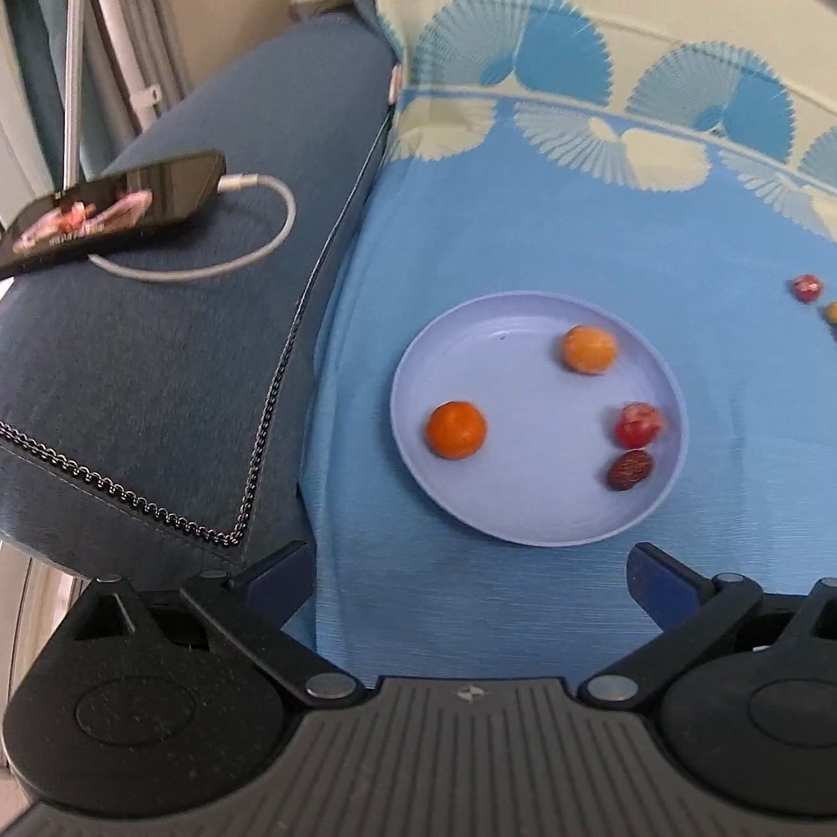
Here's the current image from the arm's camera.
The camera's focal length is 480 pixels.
Give your best guess for how wide the paler wrapped orange fruit at (589, 348) is. Reply in plain English.
=> I'd say 4.4 cm.
What's the minimum gripper opening that fits around the orange tangerine at (457, 430)? Reply in plain English.
=> Best guess: 3.9 cm.
Judging by the image, how wide do you think the lilac plate at (489, 503) is? Reply in plain English.
=> Roughly 19.8 cm.
For the paler wrapped orange fruit at (589, 348) and the phone at (109, 213), whose distance to the camera is larger? Reply in plain English.
=> The paler wrapped orange fruit.
From the camera, how far is the dark red date at (629, 470)? Reply in plain English.
=> I'd estimate 29.4 cm.
Length of the straight line joining the phone at (109, 213) and the red wrapped fruit at (639, 425)? Reply in plain English.
=> It's about 35.3 cm.
